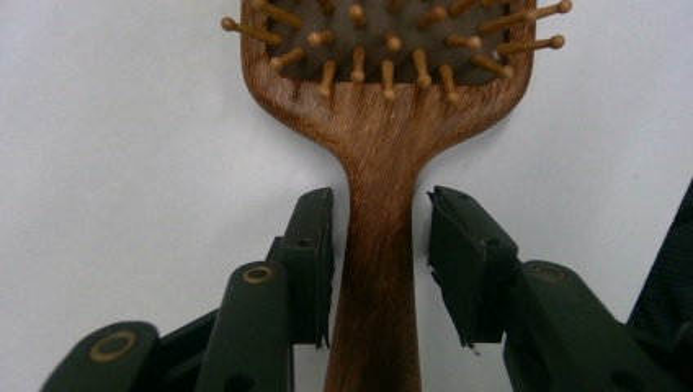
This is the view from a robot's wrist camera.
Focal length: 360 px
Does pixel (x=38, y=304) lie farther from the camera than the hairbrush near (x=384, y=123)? Yes
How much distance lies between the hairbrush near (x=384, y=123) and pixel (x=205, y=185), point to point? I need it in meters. I'd say 0.061 m.
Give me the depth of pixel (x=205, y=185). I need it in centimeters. Roughly 11.2 cm from the viewpoint.
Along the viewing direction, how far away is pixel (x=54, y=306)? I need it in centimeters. It's about 11.2 cm away.
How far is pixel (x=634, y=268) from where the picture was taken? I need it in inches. Pixel (x=634, y=268) sits about 4.3 in away.
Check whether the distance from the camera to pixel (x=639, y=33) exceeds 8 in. No
